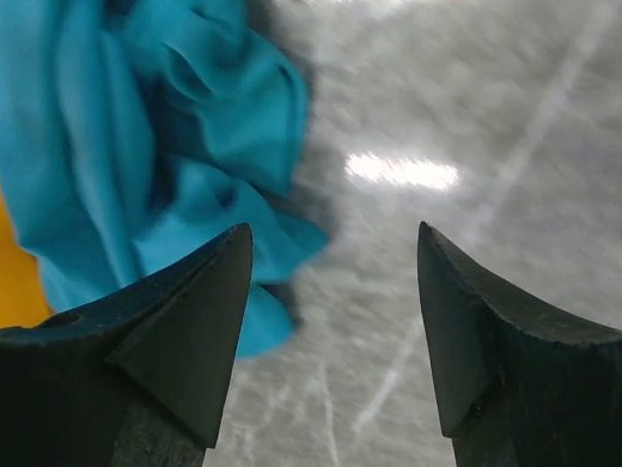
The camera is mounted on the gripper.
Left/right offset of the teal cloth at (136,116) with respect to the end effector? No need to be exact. Left 4 in.
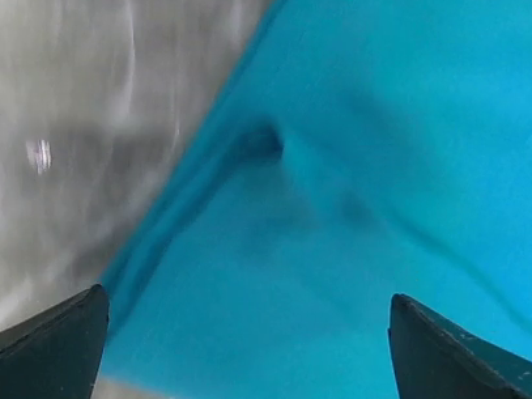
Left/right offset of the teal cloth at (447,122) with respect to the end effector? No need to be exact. Right 3 in.
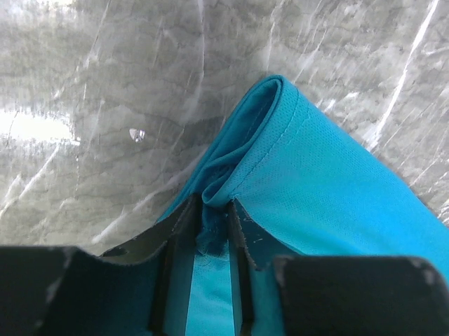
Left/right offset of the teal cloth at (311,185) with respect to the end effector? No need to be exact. Right 2 in.
